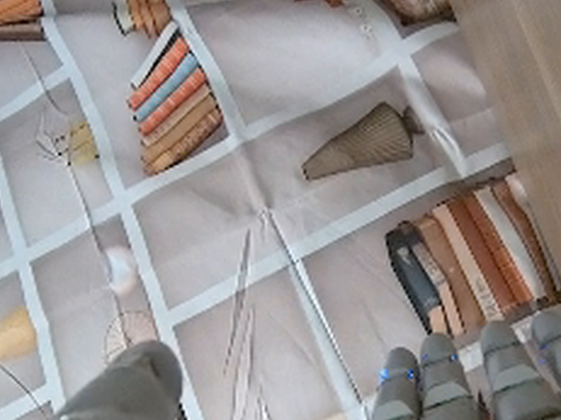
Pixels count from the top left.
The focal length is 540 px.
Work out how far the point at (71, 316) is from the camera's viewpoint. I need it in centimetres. 65.1 centimetres.
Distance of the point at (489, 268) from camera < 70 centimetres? Yes.
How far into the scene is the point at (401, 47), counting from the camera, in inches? 24.8 inches.
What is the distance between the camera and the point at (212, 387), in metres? 0.557 metres.
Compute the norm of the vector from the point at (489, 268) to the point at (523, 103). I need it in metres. 0.143 metres.
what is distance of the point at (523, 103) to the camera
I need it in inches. 18.2 inches.
